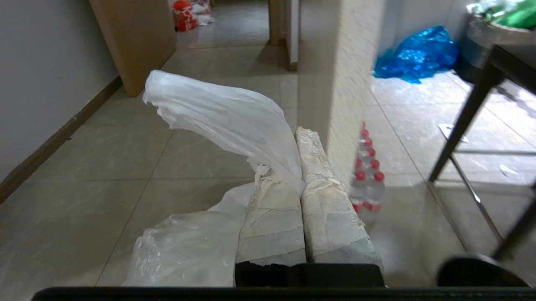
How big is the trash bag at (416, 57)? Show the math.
True size: about 57.4 cm
Edges: (377, 77), (452, 41)
Size in the image = sqrt((452 - 377)^2 + (77 - 41)^2) = 83 px
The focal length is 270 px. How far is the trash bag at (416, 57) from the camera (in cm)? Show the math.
Depth = focal length * true size / size in the image = 270 * 57.4 / 83 = 186.7 cm
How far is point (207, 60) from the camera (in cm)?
238.7
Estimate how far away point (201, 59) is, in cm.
241.3
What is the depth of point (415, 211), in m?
1.059
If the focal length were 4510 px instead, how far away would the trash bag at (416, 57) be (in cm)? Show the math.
Depth = focal length * true size / size in the image = 4510 * 57.4 / 83 = 3119.0 cm
